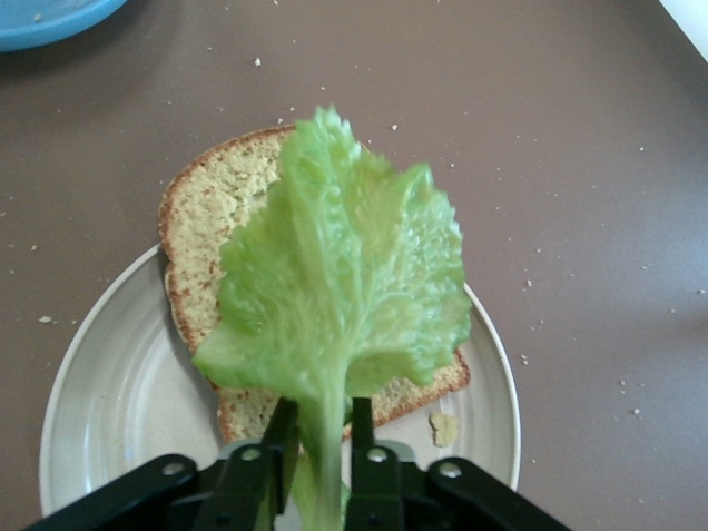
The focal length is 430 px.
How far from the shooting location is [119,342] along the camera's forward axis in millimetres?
185

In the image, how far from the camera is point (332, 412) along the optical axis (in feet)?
0.446

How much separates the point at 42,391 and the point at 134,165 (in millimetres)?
119

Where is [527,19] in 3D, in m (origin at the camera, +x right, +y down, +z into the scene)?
(0.143, -0.204, 0.354)

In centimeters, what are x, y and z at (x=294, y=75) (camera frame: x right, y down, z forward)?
(-3.8, -12.3, 27.7)

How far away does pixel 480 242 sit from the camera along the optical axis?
10.56 inches

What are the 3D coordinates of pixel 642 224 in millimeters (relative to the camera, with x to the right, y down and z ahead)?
(209, -30, 308)

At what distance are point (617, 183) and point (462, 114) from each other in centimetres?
12.8

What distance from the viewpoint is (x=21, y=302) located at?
0.195 m

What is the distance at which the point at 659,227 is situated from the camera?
1.018 feet

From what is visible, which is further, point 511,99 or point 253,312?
point 511,99

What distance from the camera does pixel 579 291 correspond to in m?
0.274

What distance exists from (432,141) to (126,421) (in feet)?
0.769

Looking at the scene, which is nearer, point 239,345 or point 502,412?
point 239,345

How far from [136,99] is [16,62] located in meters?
0.063

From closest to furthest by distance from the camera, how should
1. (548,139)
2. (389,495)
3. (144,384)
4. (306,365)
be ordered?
(389,495)
(306,365)
(144,384)
(548,139)

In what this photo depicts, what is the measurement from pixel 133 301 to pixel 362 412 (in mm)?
113

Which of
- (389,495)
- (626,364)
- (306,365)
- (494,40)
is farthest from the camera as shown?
(494,40)

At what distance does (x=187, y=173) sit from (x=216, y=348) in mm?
79

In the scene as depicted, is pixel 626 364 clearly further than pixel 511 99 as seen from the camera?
No

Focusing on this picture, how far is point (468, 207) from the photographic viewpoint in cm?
27.5

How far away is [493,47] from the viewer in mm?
332

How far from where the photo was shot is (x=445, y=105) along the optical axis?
0.300m
